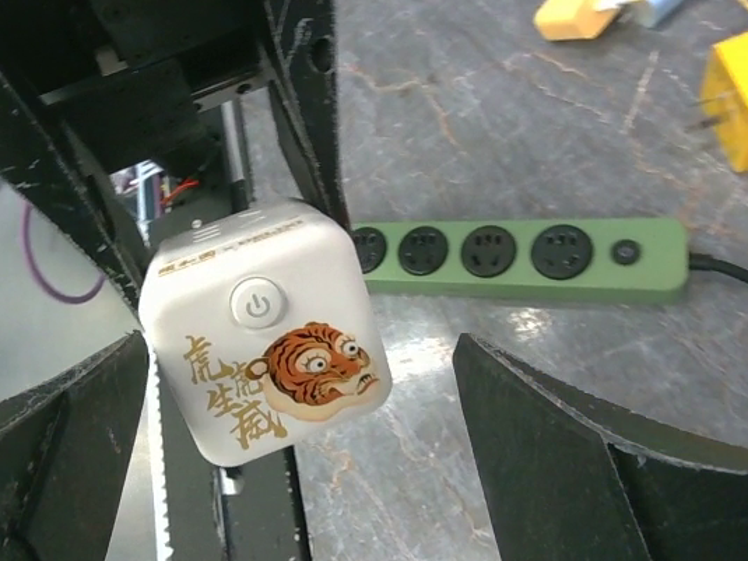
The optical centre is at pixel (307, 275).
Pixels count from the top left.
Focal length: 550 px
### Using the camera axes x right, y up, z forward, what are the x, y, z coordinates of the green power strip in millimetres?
194, 5, 319

